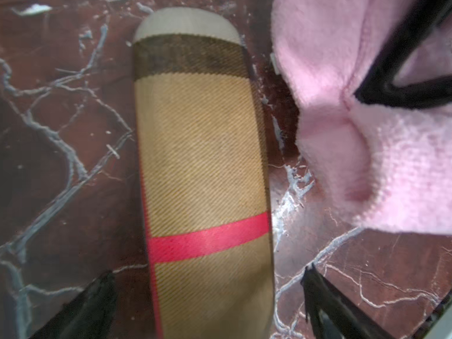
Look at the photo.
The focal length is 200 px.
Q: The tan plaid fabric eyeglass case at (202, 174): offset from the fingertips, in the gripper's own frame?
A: left 0.3 cm; up 4.9 cm; forward 0.7 cm
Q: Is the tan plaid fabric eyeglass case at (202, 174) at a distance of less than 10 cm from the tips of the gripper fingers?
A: yes
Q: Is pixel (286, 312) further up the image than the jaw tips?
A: no
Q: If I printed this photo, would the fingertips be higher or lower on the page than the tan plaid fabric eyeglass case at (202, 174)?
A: lower
